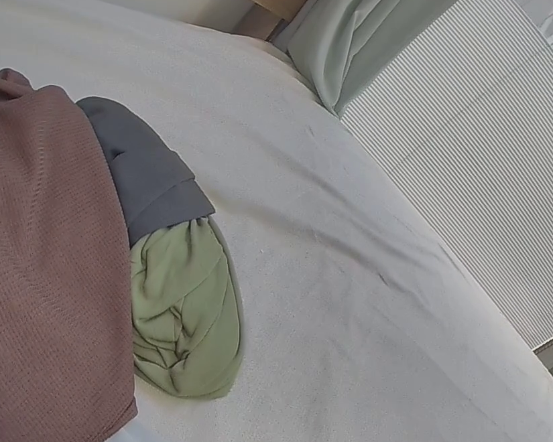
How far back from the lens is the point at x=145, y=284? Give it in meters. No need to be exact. 0.25 m
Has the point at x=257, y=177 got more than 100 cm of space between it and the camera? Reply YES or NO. NO
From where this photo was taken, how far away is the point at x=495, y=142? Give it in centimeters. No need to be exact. 103 cm
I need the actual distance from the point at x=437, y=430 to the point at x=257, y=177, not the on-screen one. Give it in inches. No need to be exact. 16 in
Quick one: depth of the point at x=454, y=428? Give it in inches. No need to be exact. 14 in
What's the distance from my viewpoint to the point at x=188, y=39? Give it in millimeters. 669 mm
